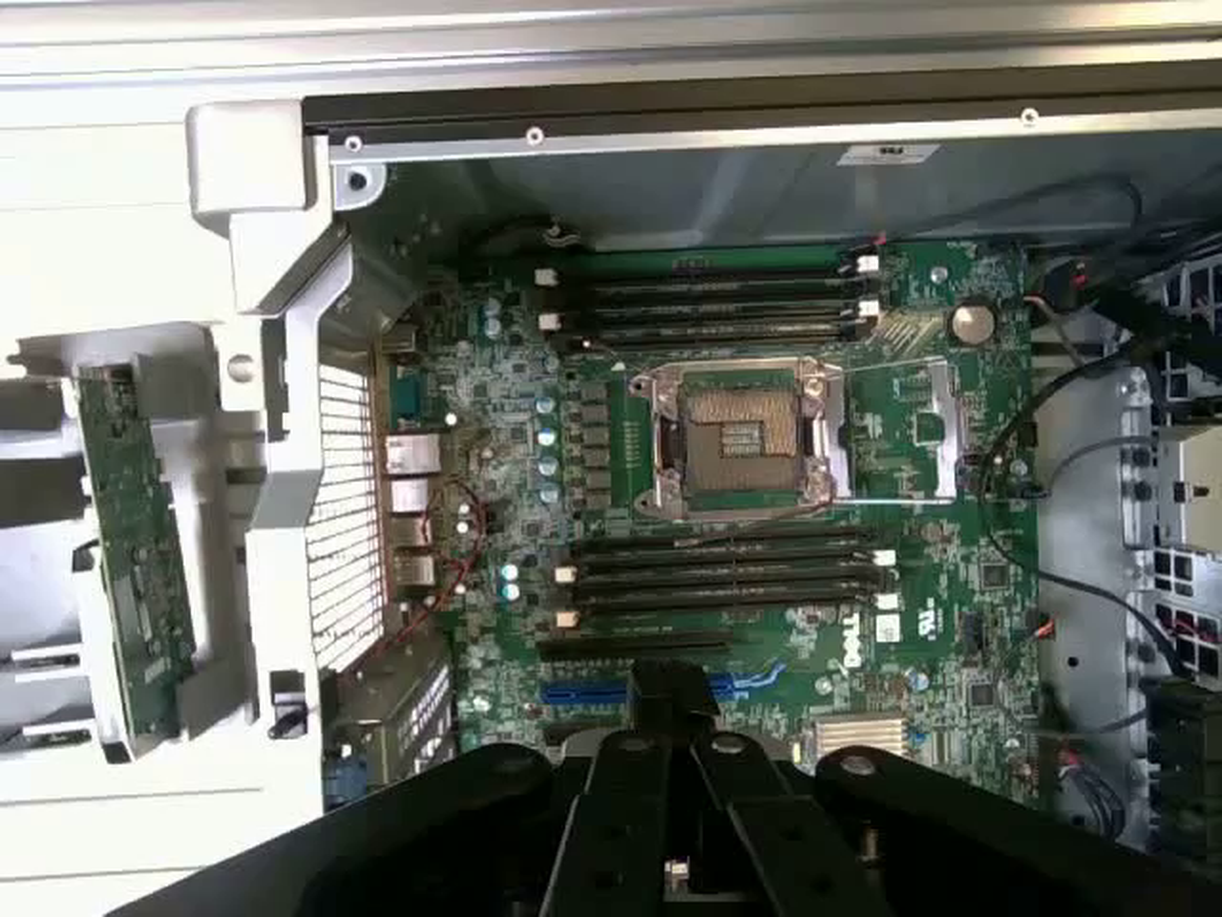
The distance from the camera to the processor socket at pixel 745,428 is 35.7 cm.
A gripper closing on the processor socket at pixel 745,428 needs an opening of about 8.6 cm.
